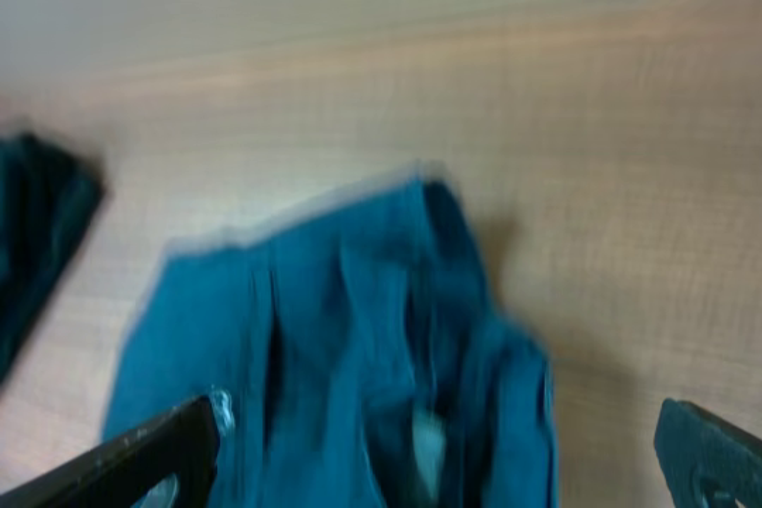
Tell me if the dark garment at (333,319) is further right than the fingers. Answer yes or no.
No.
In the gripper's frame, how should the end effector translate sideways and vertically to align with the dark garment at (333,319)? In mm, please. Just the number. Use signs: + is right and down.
[-62, 64]
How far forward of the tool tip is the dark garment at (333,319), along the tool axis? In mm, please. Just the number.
137
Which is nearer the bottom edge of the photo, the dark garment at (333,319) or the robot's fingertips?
The robot's fingertips.
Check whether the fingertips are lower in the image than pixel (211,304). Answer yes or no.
Yes.
